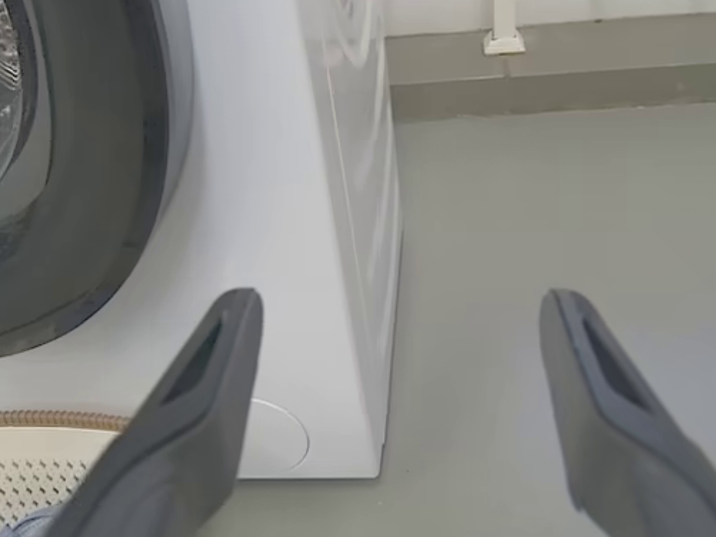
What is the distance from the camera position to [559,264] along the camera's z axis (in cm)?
82.4

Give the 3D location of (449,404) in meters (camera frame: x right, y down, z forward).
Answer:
(0.085, 0.127, 0.684)

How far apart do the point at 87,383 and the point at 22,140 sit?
226 millimetres

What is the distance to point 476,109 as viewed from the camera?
3.731 ft

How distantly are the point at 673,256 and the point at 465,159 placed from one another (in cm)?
34.7

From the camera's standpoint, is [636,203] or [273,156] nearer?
[273,156]

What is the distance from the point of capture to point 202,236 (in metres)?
0.46

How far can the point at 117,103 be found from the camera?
0.35 m

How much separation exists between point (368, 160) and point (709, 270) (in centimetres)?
44.7

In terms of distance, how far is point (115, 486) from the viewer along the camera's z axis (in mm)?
71

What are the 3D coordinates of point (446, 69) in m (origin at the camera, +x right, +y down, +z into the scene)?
(0.145, -0.330, 1.149)

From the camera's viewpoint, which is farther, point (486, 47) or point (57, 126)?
point (486, 47)

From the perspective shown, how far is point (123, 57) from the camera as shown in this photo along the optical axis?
1.101ft

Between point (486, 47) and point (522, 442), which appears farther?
point (486, 47)

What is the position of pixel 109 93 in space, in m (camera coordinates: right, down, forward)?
(-0.125, -0.088, 0.353)

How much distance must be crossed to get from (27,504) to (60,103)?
387mm

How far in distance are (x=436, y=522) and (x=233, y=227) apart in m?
0.30

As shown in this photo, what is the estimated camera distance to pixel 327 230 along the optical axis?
0.45 m

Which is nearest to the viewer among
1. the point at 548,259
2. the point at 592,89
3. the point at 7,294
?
the point at 7,294

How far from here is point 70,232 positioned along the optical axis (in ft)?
1.37

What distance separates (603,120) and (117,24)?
0.92 metres

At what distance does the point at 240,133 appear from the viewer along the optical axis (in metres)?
0.41

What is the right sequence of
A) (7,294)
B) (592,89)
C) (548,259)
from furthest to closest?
(592,89), (548,259), (7,294)
